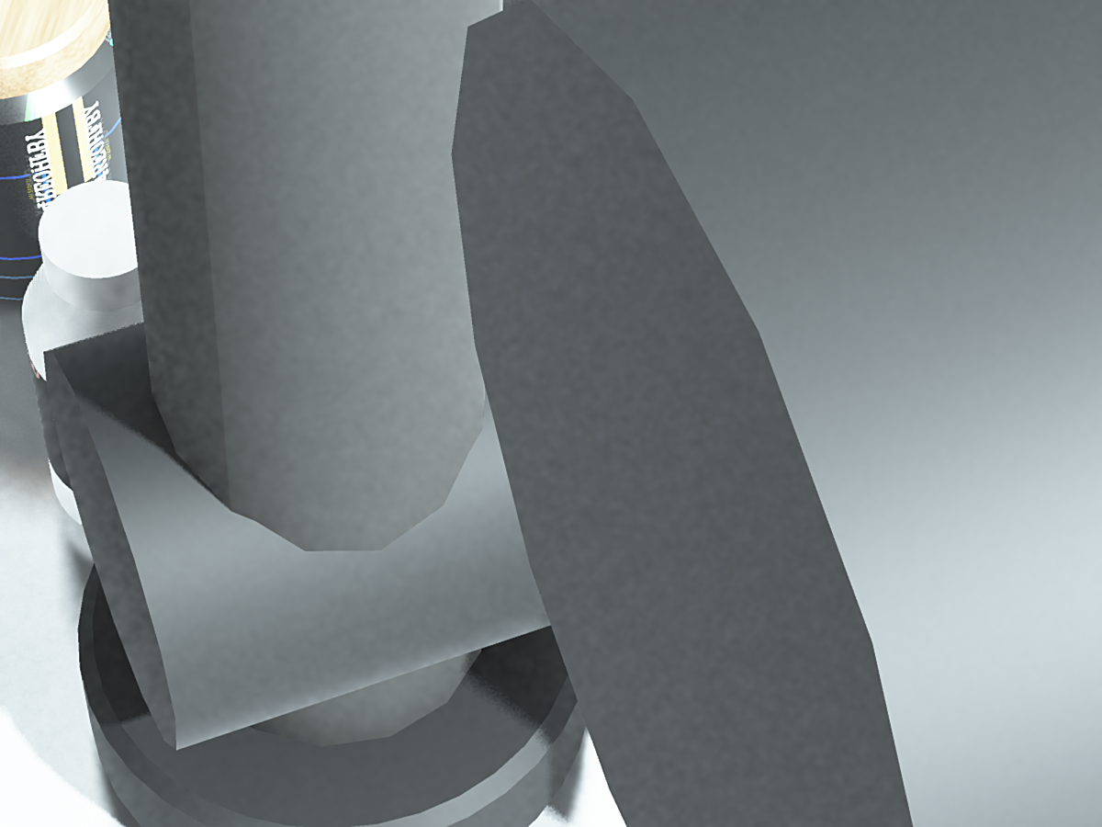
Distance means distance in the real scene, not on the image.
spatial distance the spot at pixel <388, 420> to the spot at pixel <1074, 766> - 50 cm
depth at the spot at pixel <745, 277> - 23 cm
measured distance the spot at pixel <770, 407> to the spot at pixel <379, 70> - 40 cm
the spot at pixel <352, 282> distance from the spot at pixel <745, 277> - 45 cm
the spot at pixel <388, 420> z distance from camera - 73 cm
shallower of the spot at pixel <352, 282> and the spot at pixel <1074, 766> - The spot at pixel <1074, 766>
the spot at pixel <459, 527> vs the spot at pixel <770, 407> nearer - The spot at pixel <770, 407>
